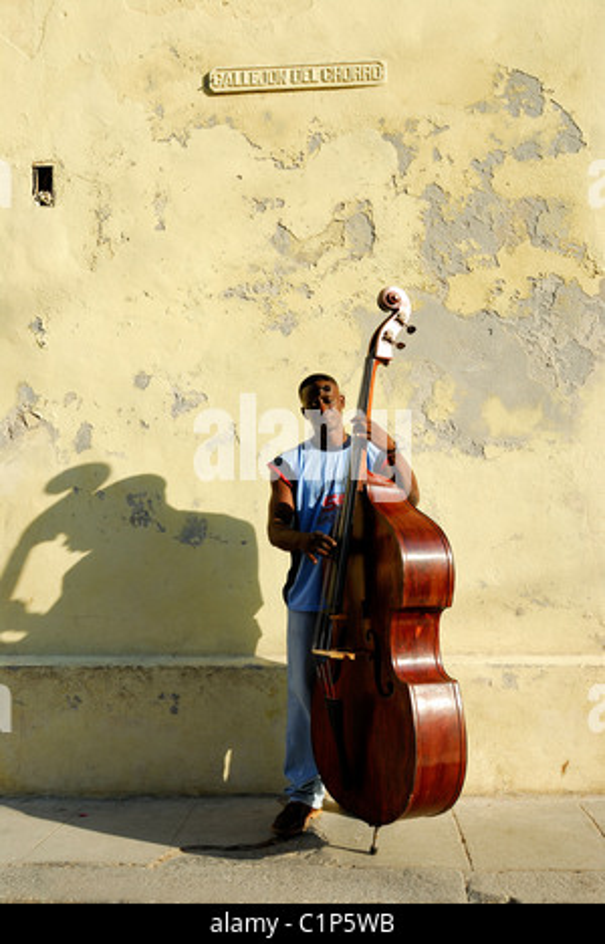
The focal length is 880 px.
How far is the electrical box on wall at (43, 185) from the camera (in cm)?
423.4
